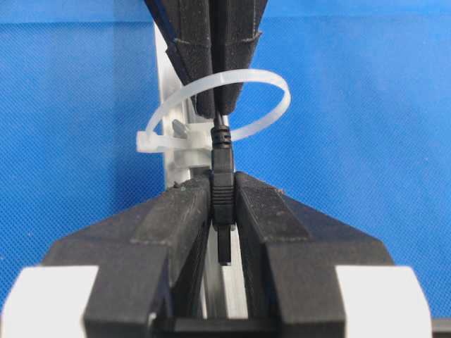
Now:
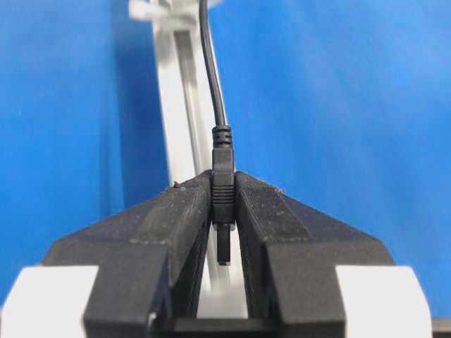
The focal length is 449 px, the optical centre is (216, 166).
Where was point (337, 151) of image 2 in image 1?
hidden
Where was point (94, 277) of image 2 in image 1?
on the gripper
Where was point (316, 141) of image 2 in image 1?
hidden
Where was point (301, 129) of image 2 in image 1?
hidden
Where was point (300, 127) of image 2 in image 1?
hidden
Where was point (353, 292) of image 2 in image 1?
on the gripper
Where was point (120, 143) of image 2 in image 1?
hidden
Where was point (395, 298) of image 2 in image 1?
on the gripper
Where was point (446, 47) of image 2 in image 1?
out of view
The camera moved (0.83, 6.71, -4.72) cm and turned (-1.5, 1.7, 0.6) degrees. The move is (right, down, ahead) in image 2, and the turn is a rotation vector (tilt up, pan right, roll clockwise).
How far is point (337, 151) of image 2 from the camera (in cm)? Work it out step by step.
In image 1: hidden, so can't triangulate
Estimated depth ≈ 23.8 cm
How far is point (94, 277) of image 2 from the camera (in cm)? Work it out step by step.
In image 1: it moves with the camera, so can't triangulate
Estimated depth ≈ 6.7 cm
